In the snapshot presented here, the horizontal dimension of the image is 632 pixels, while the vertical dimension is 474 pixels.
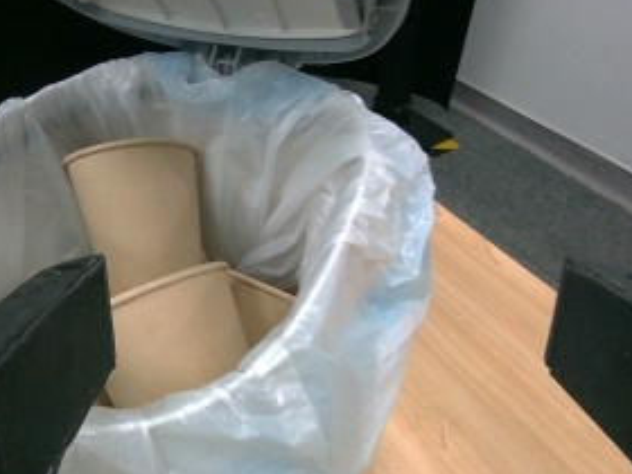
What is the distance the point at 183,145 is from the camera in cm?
27.0

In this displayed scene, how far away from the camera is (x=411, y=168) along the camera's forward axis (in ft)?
0.723

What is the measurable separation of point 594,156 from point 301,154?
4.944ft

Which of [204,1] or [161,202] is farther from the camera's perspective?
[161,202]

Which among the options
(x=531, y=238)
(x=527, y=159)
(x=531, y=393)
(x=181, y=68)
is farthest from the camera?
(x=527, y=159)

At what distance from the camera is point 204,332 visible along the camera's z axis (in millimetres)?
193

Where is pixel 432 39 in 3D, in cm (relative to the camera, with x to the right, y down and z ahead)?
(34.3, -58.8, 148.6)

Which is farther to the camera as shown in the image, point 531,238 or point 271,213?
point 531,238

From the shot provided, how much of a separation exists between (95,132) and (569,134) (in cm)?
157.0

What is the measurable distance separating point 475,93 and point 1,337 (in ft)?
6.158

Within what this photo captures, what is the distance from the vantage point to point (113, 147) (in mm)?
246

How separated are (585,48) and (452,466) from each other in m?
1.388

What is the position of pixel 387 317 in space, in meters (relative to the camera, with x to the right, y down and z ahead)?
(0.031, 0.036, 0.220)

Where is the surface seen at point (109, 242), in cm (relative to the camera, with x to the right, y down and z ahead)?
(-11.0, 0.3, 25.3)

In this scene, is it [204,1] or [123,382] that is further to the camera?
[204,1]

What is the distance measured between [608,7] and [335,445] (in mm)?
1501

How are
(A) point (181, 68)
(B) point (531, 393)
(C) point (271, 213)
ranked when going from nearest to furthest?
1. (A) point (181, 68)
2. (C) point (271, 213)
3. (B) point (531, 393)

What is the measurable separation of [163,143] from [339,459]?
0.183 m

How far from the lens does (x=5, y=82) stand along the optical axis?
98.6 centimetres

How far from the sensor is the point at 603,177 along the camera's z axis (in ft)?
4.922

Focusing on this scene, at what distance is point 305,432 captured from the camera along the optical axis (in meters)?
0.141

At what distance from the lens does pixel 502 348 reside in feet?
1.380

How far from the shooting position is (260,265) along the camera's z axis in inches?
12.00
